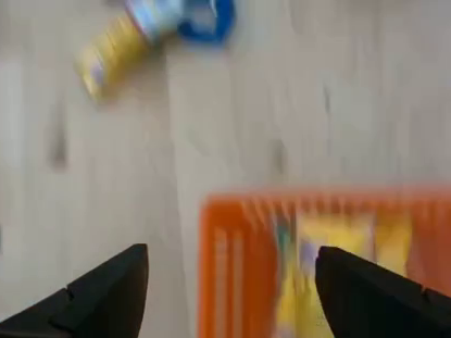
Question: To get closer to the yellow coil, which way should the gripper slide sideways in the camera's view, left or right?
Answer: left

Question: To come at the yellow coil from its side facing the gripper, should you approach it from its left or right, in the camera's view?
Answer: right

